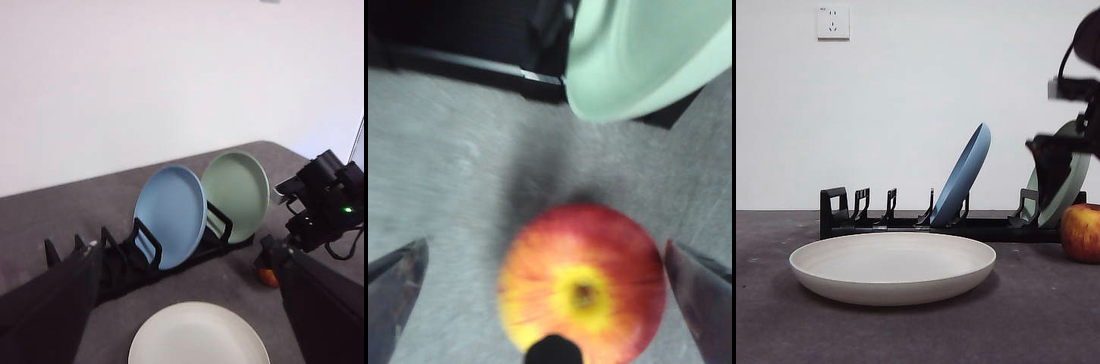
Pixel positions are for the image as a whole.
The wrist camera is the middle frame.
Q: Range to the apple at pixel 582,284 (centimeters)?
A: ~13.0 cm.
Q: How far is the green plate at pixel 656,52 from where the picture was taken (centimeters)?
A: ~13.6 cm.
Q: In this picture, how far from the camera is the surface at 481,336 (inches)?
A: ~7.4 in.
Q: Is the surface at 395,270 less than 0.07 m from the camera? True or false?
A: False.
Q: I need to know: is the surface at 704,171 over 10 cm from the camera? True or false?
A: True.
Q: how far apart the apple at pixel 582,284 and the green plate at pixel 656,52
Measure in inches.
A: ~3.8 in.
